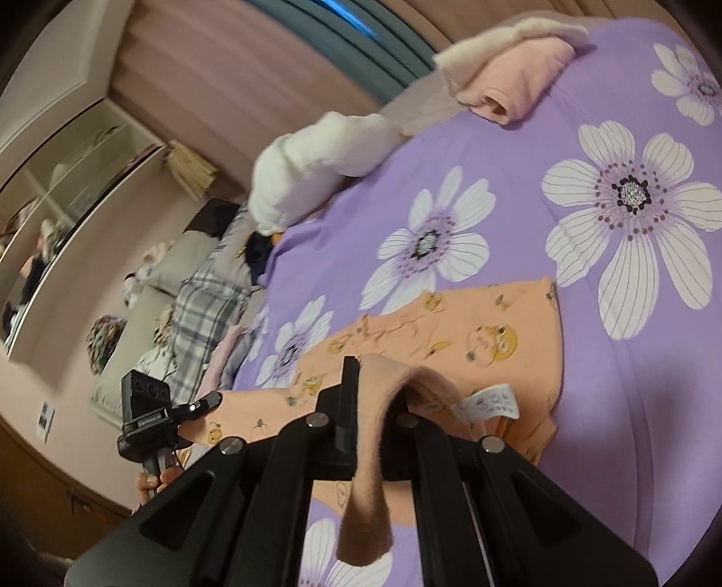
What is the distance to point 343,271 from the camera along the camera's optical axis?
539mm

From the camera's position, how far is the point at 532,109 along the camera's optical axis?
0.274m

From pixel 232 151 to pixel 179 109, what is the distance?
1.634 ft

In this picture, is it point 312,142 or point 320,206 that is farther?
point 320,206

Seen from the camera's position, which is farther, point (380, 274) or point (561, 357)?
point (380, 274)

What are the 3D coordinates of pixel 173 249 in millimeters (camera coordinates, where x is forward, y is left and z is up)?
(1291, 1071, 264)

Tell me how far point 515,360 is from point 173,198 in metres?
2.023

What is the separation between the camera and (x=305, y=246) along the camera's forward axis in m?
0.689

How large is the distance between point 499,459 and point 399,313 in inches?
10.96

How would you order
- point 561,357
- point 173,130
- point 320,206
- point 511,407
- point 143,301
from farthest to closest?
point 173,130 > point 143,301 > point 320,206 > point 561,357 > point 511,407

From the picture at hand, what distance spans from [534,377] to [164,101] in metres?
2.095

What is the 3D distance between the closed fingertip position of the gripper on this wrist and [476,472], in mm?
74

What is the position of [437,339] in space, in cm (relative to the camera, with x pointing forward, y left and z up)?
(26.4, -7.4, -4.3)

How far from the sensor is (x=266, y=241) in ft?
2.765

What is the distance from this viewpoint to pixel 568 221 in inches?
8.06

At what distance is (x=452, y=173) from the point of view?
388 millimetres

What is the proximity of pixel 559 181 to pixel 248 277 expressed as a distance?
3.426ft

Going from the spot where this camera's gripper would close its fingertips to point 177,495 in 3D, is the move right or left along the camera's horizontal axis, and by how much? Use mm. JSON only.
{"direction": "left", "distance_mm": 49}

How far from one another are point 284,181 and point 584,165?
1.753ft

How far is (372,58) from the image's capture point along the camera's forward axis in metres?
0.851

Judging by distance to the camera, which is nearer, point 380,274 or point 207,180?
point 380,274

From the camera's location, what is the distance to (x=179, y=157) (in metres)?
1.302

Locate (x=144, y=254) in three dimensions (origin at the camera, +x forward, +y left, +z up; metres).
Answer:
(1.293, 1.325, 0.251)

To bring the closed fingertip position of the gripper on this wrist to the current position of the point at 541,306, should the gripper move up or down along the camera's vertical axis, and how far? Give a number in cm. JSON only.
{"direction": "up", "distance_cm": 2.8}

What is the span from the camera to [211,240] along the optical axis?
133.7 centimetres

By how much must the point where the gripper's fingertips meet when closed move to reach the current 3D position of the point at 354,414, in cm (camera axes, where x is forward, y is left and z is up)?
(-3.9, 0.4, -0.5)

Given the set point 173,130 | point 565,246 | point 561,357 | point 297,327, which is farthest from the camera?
point 173,130
